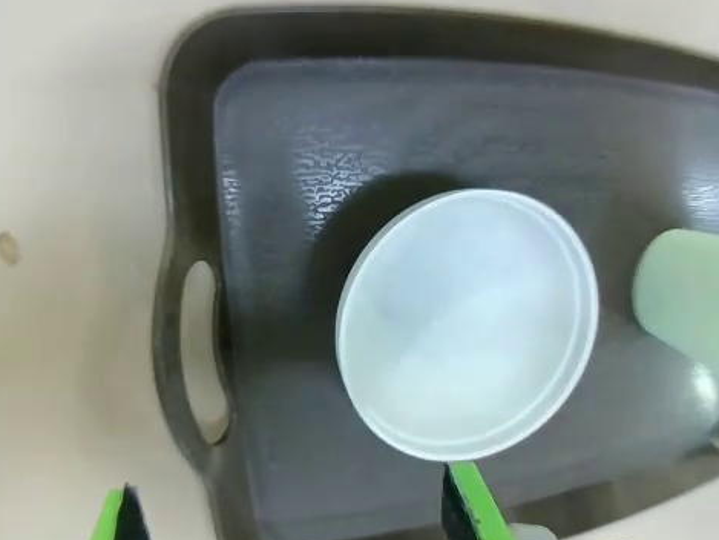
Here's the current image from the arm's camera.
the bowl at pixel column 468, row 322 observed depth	26 cm
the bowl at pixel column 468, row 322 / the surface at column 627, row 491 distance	19 cm
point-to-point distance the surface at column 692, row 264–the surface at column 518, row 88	13 cm
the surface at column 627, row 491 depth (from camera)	32 cm
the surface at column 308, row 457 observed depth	27 cm
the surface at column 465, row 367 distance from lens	26 cm
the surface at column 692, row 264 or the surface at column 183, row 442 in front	the surface at column 183, row 442
